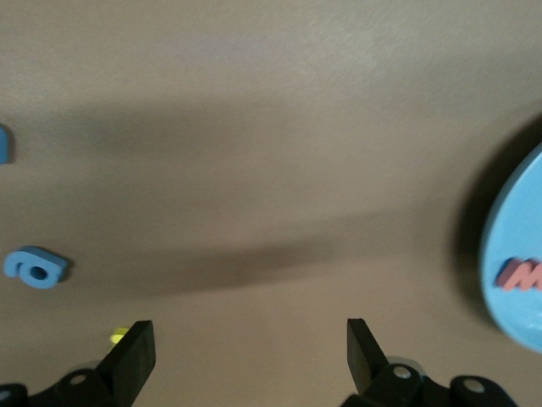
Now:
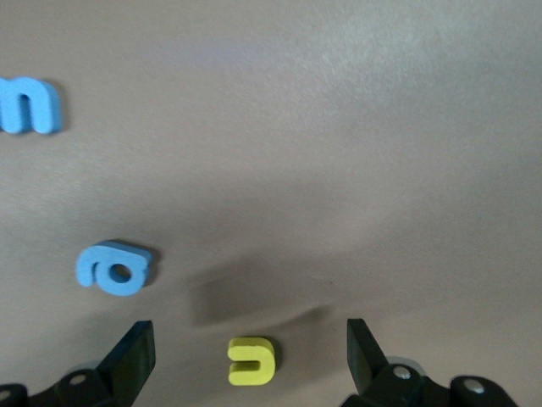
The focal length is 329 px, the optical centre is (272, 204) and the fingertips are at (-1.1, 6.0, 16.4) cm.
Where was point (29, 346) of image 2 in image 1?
out of view
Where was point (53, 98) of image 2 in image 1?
[2, 139]
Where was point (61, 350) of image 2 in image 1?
out of view
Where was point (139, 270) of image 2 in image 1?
[54, 273]
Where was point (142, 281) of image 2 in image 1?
[56, 280]
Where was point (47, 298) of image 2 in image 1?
out of view
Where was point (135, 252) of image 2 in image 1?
[52, 260]
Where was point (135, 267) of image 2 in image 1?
[51, 271]
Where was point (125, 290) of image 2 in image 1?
[42, 284]
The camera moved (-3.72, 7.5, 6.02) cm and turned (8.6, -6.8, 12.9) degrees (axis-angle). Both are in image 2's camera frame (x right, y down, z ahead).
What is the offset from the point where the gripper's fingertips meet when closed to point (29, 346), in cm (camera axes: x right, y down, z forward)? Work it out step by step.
In image 1: out of view, so can't triangulate
Depth by eye ≈ 17.2 cm
Right of the camera ≈ -12.9 cm
Down from the camera ≈ 7.5 cm
From the fingertips = (right, down, depth) - fingertips = (-12.9, 7.5, 17.2) - (-1.1, 6.0, 16.4) = (-11.8, 1.5, 0.8) cm
Is that point where the fingertips would close? no
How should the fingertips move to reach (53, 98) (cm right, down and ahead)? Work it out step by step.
In image 1: (2, 139)
Lens distortion: small
With the camera's turn undone = (2, 139) rotated by (-8.6, 6.8, -12.9) degrees = (61, 244)
Disparity in y = 244 - 98 = 146 px
Pixels from centre = 244 - 204 = 40 px
Depth = (focal length × move down - pixels from centre × move ahead) / disparity = (329 × 7.5 - 40 × 6.02) / 146 = (2467.5 - 240.8) / 146 = 2226.7 / 146 = 15.3 cm
Right of the camera = (x - centre x) × depth / focal length = (53 - 272) × 15.3 / 329 = -10.2 cm
Down from the camera = (y - centre y) × depth / focal length = (98 - 204) × 15.3 / 329 = -4.9 cm
From the fingertips = (right, down, depth) - fingertips = (-10.2, -4.9, 15.3) - (-1.1, 6.0, 16.4) = (-9.1, -10.9, -1.1) cm
Is that point where the fingertips would close? no
